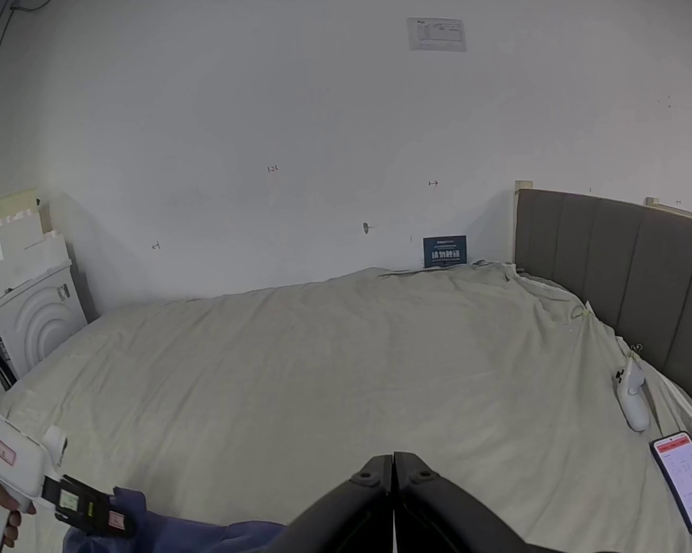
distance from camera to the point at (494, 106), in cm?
It's 98.6 cm away.

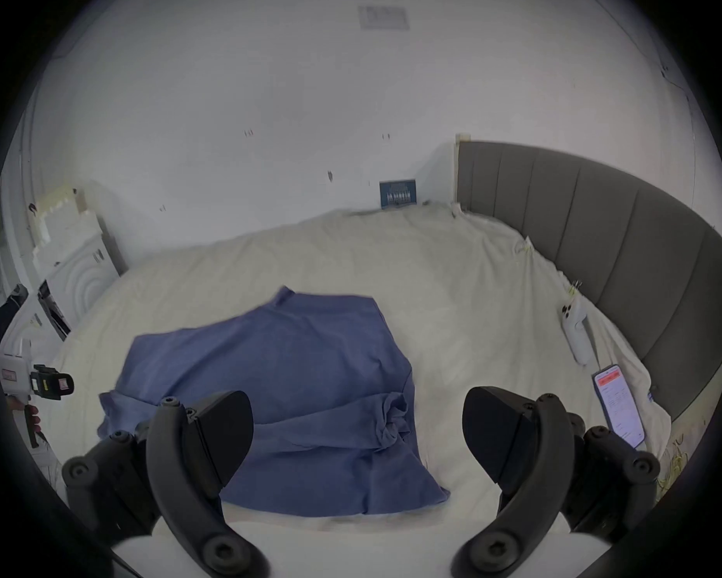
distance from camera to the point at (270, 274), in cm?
It's 56.9 cm away.

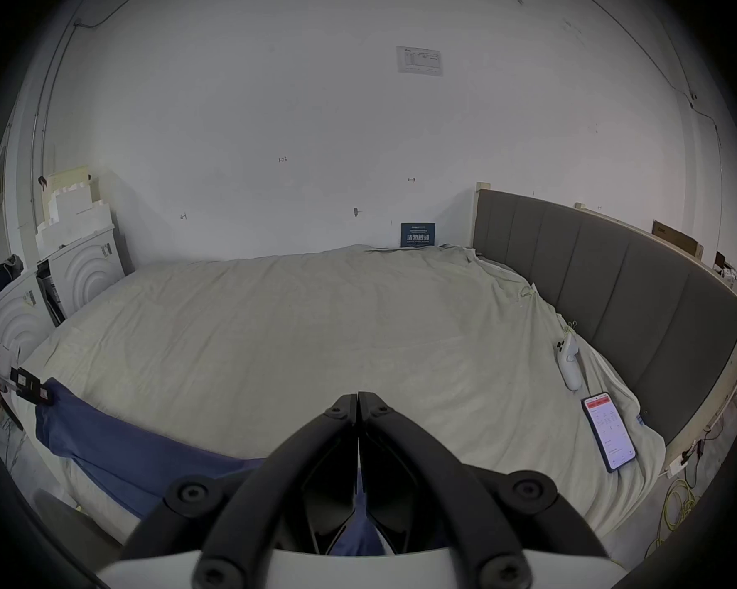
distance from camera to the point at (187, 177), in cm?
It's 91.9 cm away.

